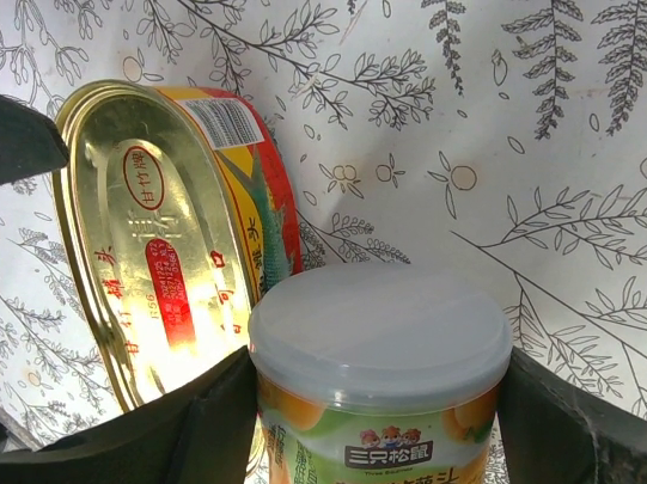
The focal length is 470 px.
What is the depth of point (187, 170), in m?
0.139
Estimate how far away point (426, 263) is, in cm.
16.9
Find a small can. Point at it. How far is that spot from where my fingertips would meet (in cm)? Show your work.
Where the fingertips would meet: pixel (378, 350), depth ≈ 14.9 cm
Small can: pixel (379, 479), depth ≈ 11.3 cm
Forward = object depth - fingertip depth = 11.3 - 14.9 = -3.6 cm
Right of the fingertips ≈ 0.0 cm
Down from the fingertips ≈ 2.7 cm
Total distance = √(forward² + right² + down²) = √((-3.6)² + 0.0² + 2.7²) = 4.5 cm
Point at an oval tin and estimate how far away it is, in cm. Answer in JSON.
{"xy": [162, 239], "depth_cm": 15.2}
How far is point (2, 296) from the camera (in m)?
0.255
